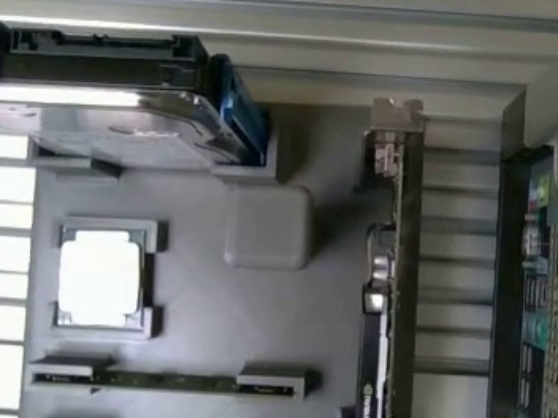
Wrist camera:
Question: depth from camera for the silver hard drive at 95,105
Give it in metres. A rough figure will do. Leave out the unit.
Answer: 0.22

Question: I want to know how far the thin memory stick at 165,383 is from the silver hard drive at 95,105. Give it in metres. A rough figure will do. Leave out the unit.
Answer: 0.17

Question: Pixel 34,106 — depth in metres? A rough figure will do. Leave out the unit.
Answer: 0.22

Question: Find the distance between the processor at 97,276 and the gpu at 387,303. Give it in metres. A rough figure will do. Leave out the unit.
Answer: 0.16

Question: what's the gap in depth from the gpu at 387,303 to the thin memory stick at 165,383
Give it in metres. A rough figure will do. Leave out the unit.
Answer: 0.07

